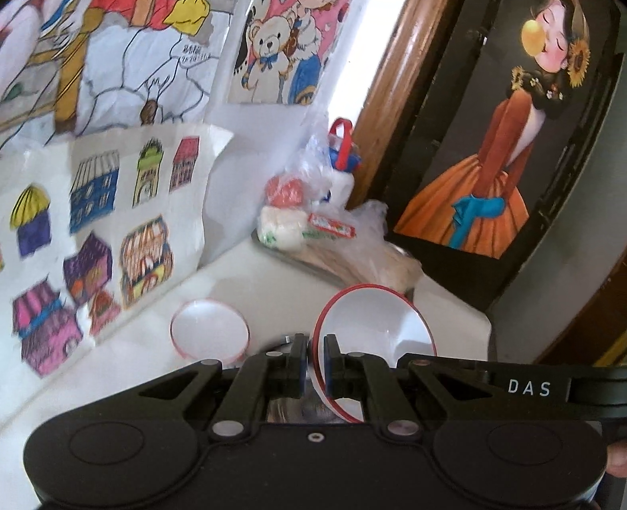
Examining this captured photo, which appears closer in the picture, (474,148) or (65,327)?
(65,327)

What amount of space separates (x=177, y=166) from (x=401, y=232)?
2.595ft

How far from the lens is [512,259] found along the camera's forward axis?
1.166 m

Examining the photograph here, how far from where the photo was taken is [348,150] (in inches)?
20.14

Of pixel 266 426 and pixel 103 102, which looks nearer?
pixel 266 426

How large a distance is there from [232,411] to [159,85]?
0.841 ft

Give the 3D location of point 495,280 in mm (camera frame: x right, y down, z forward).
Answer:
(872, 113, 1236)

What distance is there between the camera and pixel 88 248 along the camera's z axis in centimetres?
21.2

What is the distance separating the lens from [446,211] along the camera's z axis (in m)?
0.921

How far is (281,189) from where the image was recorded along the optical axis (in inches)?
19.32

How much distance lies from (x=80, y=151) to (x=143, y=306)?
21.6cm

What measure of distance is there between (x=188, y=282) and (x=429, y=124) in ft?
2.339

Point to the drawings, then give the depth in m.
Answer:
(92, 239), 0.213 m

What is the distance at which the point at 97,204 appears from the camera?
0.671ft

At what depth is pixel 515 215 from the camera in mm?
987

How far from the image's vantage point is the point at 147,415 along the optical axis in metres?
0.056

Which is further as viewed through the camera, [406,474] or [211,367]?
[211,367]

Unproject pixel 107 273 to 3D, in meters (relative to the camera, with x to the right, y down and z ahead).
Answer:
(-0.207, 0.016, 0.248)
